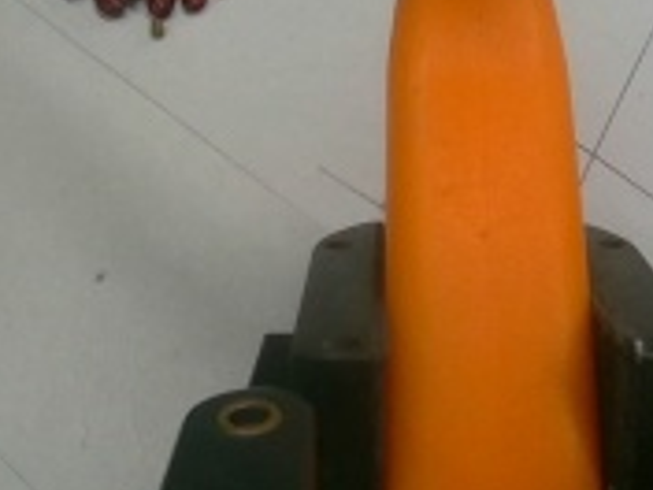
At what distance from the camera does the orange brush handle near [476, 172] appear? 9.2 cm.
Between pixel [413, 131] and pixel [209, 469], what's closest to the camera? Pixel [209, 469].
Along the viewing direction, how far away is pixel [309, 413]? 7.2 cm.
